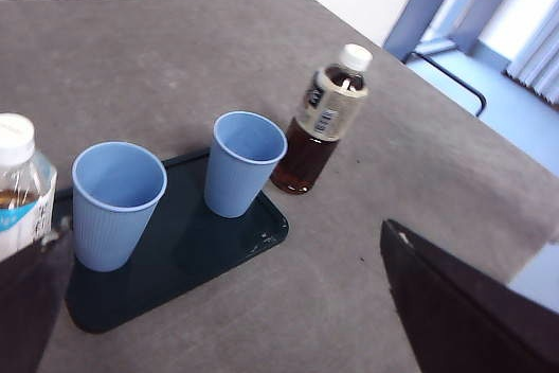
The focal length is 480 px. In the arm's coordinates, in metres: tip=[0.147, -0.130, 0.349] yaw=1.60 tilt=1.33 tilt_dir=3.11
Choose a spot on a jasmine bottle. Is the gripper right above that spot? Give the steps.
Jasmine bottle: at (1, 206)
Where the gripper would land: below the image
Offset right in the image ≈ -0.109 m
Offset up in the image ≈ 0.138 m
Image right, in the arm's axes = (cos(yaw), sin(yaw)) = (cos(1.60), sin(1.60)) = (-0.029, 1.000)
Image up, in the arm's axes = (-sin(yaw), cos(yaw)) = (-1.000, -0.029)
Move = offset right × image right + offset up × image up = -0.109 × (-0.029, 1.000) + 0.138 × (-1.000, -0.029) = (-0.135, -0.113) m
Target = tip + move = (0.147, -0.130) + (-0.135, -0.113) = (0.012, -0.243) m
Distance to move = √((-0.135)² + (-0.113)²) = 0.176 m
Lined up (within 0.02 m)? 0.176 ≥ 0.02, so no
